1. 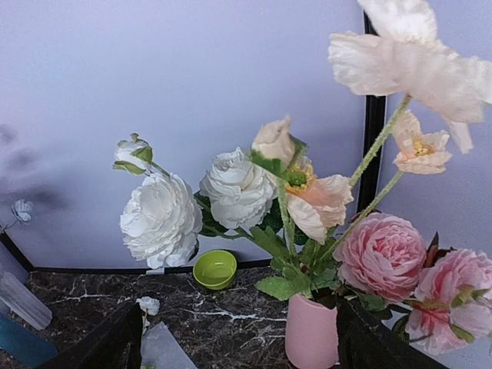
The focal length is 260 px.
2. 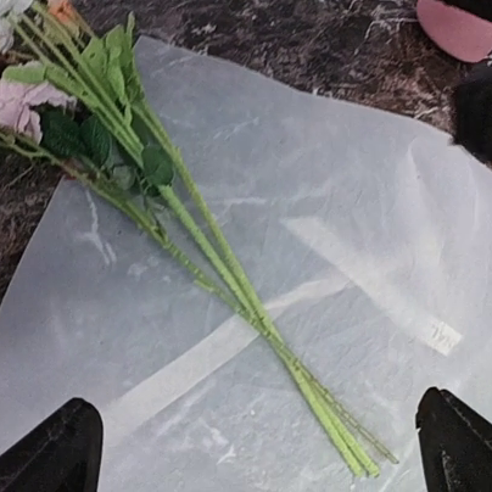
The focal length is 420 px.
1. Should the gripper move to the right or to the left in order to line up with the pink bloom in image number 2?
left
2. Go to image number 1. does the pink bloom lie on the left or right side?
right
